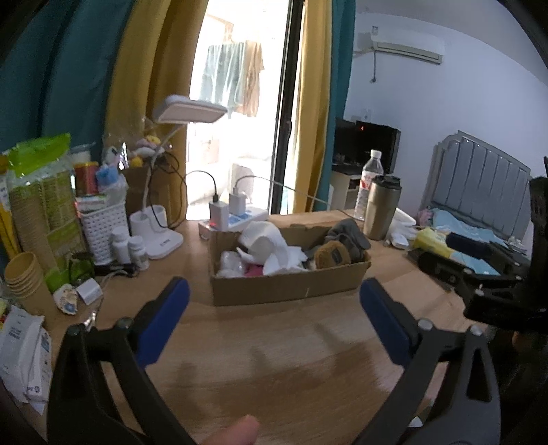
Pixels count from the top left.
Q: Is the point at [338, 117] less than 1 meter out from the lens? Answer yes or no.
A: no
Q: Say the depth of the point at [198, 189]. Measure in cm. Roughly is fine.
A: ~222 centimeters
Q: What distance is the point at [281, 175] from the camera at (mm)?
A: ~1437 millimeters
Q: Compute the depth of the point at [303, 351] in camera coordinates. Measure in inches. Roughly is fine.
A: ~9 inches
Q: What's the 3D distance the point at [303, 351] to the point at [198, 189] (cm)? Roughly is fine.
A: ~223 centimeters
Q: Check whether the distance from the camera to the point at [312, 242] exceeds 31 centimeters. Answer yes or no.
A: yes
